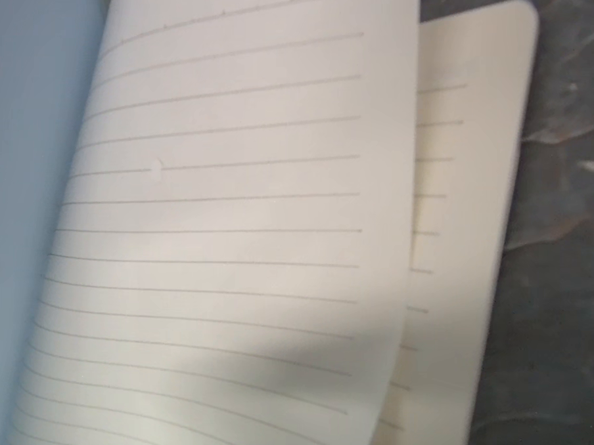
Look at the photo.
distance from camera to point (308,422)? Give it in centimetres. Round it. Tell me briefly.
The estimated depth of point (308,422) from the camera is 11 cm.
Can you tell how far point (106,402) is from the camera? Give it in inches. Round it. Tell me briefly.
Point (106,402) has a depth from the camera of 5 in.
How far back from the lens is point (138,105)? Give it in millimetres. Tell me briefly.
The estimated depth of point (138,105) from the camera is 133 mm.
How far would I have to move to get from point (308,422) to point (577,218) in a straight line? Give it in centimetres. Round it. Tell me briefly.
The distance of point (308,422) from point (577,218) is about 7 cm.
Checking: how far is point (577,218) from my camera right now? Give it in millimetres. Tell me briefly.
Point (577,218) sits 99 mm from the camera.
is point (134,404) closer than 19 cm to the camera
yes
